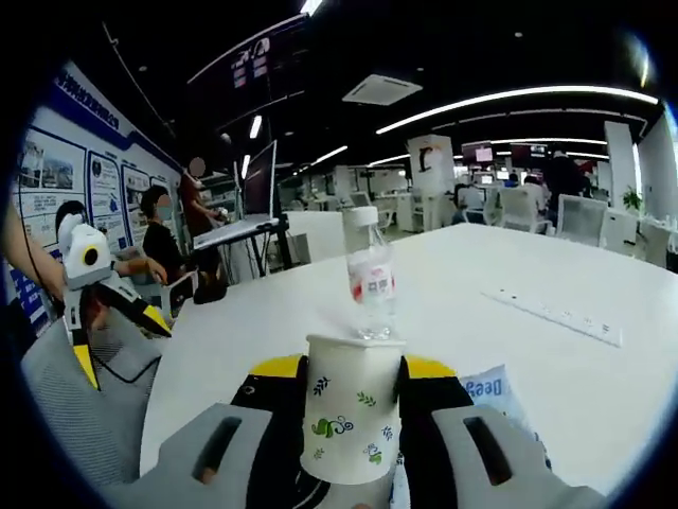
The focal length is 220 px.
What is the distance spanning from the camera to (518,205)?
1.88m

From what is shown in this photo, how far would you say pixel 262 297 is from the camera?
0.48 m

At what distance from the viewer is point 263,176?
0.65 m

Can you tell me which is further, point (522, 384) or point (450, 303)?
point (450, 303)

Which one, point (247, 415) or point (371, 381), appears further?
point (371, 381)

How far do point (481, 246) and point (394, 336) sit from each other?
49.9 centimetres

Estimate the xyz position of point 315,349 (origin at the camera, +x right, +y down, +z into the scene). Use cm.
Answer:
(-1.6, 4.2, 9.7)

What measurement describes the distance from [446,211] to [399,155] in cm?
267.9

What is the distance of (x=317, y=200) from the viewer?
537.5 centimetres

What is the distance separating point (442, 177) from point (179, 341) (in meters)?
3.54

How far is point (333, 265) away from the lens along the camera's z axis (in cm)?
63.2

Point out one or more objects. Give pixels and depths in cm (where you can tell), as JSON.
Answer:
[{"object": "white paper cup", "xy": [350, 418], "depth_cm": 8.2}, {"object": "bottle", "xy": [371, 277], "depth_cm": 26.1}, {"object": "white power strip", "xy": [561, 314]}]

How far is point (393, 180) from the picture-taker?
17.519 ft

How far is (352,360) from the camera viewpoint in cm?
8.9

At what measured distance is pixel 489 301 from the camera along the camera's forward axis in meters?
0.33

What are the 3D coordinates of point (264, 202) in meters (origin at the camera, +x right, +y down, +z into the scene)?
(-0.265, -0.178, 0.644)

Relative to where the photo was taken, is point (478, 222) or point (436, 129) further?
point (436, 129)

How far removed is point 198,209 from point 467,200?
3.45 m
